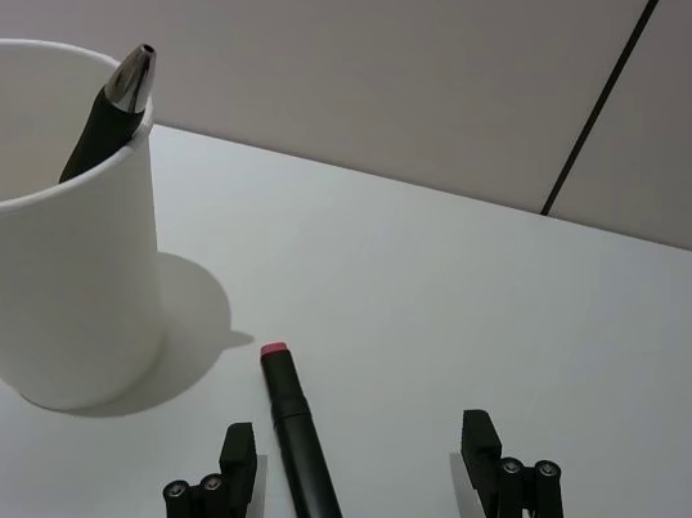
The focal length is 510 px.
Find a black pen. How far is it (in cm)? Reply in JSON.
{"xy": [291, 445], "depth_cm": 19.2}
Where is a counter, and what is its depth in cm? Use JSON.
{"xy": [556, 350], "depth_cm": 25.4}
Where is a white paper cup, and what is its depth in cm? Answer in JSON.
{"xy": [48, 233], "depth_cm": 12.7}
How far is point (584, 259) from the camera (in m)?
0.297
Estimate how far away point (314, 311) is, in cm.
25.2
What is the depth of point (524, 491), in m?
0.142
